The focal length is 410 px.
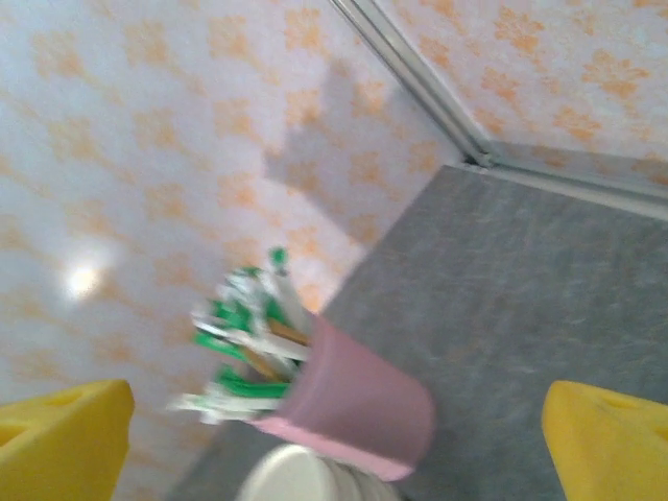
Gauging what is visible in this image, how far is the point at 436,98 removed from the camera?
0.572m

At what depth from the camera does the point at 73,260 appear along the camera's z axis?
1.712 ft

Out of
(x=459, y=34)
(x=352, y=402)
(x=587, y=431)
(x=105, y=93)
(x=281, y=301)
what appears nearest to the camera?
(x=587, y=431)

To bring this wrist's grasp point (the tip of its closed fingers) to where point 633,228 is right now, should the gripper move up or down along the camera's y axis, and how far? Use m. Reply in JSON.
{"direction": "up", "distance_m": 0.052}

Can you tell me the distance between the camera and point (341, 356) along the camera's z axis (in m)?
0.336

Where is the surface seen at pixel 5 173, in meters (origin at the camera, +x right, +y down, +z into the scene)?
(-0.388, -0.085, 0.471)

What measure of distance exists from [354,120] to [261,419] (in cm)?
41.7

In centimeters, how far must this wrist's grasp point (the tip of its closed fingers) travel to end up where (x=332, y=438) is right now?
26.9

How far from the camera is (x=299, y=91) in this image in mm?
542

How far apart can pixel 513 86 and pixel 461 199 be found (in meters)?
0.155

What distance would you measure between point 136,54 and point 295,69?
0.625 feet

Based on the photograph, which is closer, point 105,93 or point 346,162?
point 105,93

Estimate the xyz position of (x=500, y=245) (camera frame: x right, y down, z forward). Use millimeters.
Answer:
(181, -1, 454)

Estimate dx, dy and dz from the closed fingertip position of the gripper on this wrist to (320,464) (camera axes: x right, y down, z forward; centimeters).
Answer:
(-1.1, 9.5, 14.8)

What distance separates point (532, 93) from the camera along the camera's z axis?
0.442 meters

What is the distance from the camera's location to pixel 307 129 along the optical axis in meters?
0.562

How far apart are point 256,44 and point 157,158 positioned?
7.48 inches

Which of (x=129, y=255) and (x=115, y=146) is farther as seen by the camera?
(x=129, y=255)

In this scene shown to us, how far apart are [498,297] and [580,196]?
13.6cm

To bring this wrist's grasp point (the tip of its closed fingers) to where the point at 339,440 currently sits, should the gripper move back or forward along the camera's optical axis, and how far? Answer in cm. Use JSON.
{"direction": "forward", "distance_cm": 24.2}

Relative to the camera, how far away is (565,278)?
37.3 centimetres

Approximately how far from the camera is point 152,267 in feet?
1.824

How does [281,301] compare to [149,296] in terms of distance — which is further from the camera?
[149,296]

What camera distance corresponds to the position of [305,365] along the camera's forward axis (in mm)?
313

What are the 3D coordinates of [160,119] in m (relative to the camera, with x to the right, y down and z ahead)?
(-0.220, -0.158, 0.502)

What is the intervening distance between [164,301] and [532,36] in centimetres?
54.2

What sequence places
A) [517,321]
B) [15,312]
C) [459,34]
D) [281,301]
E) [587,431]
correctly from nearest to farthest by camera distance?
[587,431], [281,301], [517,321], [459,34], [15,312]
